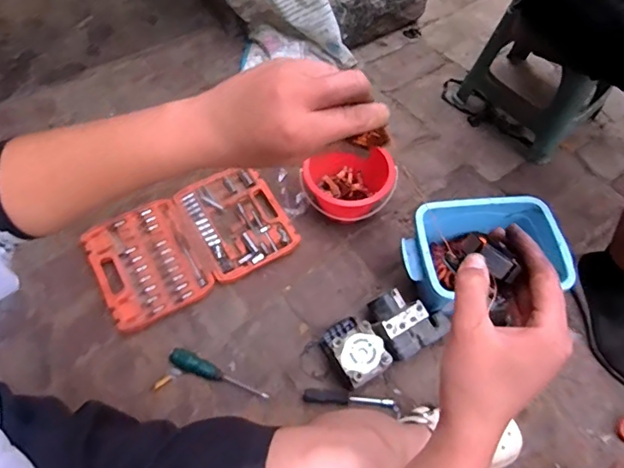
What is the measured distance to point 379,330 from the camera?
34.11 inches

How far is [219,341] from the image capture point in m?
0.92

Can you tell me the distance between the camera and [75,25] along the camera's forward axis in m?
1.27

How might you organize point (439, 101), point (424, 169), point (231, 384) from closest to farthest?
point (231, 384) → point (424, 169) → point (439, 101)

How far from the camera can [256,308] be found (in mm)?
952

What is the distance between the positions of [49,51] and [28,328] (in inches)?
29.78

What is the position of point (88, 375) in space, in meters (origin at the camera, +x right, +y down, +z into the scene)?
(-0.405, 0.257, 0.894)

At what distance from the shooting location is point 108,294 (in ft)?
3.10

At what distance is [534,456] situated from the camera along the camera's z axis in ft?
2.66

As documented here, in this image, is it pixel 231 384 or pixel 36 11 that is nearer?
pixel 231 384

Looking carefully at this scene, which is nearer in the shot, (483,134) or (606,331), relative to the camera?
(606,331)

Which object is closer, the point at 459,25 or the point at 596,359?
the point at 596,359

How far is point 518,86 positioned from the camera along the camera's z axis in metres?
1.23

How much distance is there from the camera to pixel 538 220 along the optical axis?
2.885 ft

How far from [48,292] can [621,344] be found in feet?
3.55

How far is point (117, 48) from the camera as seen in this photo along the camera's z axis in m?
1.31

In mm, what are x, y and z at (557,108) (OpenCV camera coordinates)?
(521, -266, 993)

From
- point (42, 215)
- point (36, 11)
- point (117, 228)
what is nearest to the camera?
point (42, 215)

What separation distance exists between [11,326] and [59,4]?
0.94 metres

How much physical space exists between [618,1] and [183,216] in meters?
0.86

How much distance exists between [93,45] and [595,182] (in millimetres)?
1312

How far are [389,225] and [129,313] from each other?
552 mm

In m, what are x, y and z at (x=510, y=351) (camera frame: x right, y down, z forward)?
(0.122, 0.072, 0.293)
